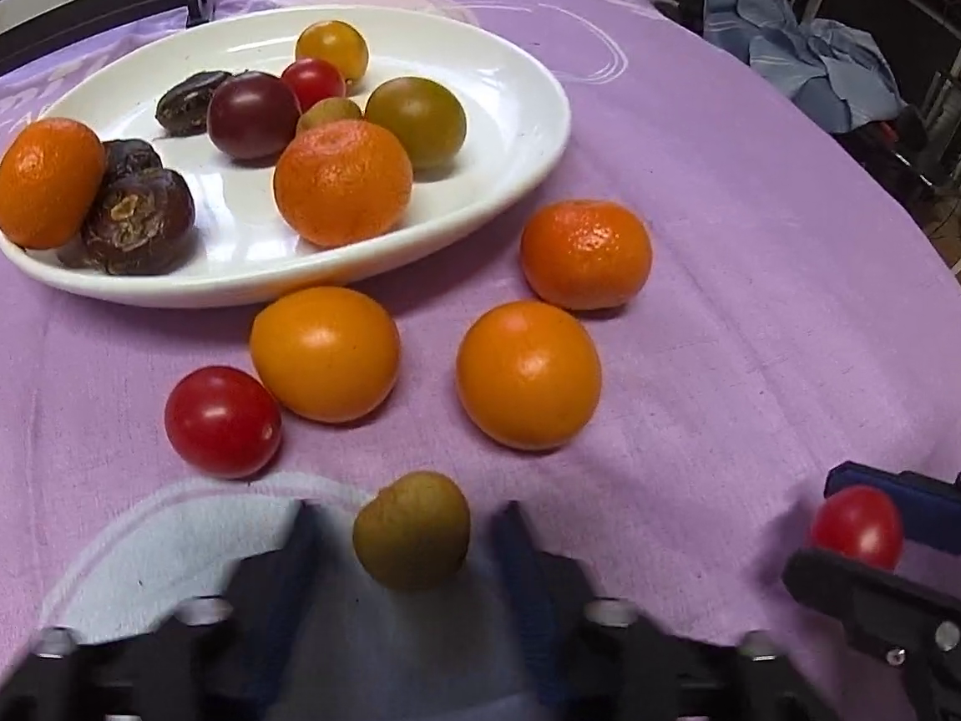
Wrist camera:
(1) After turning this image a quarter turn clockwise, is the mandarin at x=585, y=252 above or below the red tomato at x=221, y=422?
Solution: Below.
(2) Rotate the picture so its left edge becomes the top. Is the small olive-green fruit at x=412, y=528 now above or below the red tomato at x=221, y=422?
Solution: Below.
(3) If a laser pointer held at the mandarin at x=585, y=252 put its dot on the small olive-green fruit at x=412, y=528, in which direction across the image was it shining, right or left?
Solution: Left.
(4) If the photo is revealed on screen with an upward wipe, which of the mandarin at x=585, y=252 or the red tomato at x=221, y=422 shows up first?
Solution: The red tomato.
